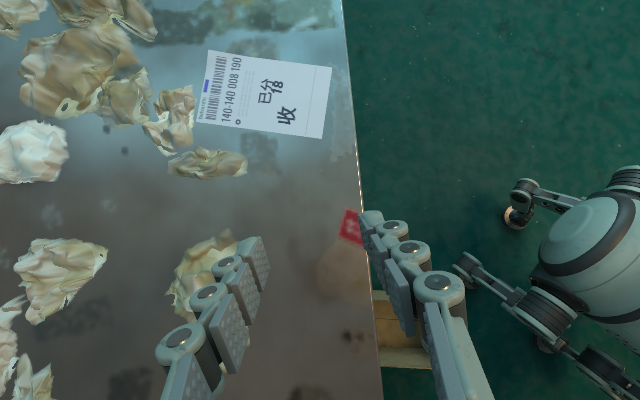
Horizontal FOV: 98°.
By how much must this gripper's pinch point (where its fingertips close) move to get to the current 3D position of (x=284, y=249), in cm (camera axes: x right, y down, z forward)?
(-3.0, 1.8, 12.0)

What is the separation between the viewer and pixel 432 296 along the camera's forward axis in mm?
82

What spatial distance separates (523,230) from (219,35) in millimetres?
1193

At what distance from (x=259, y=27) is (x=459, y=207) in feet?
3.276

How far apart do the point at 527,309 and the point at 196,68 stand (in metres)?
0.771

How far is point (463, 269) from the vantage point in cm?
85.2

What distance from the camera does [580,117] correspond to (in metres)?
1.097

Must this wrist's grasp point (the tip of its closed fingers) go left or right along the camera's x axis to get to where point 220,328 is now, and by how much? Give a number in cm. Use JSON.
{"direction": "left", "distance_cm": 3.0}

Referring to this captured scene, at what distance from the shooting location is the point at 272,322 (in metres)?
0.259

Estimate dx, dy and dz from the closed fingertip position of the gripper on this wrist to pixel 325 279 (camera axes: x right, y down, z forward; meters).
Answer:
(0.009, 0.045, 0.116)

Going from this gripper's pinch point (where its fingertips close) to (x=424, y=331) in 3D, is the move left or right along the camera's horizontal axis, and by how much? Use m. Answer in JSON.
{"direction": "right", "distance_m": 0.037}

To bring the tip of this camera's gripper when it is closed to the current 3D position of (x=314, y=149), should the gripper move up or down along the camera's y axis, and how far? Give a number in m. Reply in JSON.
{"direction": "up", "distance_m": 0.080}

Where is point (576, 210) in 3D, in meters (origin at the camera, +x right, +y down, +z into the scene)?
(0.571, 0.023, 0.622)

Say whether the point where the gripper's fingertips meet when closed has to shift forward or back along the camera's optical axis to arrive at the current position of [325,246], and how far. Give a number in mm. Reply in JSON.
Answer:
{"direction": "forward", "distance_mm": 119}

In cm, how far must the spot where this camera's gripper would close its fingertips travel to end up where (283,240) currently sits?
12.5

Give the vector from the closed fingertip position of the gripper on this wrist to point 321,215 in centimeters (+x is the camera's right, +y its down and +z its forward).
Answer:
(0.5, -1.5, 12.3)

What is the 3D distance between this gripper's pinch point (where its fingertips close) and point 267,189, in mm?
141

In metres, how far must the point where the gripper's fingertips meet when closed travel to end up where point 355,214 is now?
0.129

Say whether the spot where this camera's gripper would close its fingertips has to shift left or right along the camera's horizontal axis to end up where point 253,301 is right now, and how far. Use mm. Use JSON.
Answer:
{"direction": "left", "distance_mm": 27}

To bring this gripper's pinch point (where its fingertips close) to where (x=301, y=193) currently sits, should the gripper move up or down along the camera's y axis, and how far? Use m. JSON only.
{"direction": "up", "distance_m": 0.036}
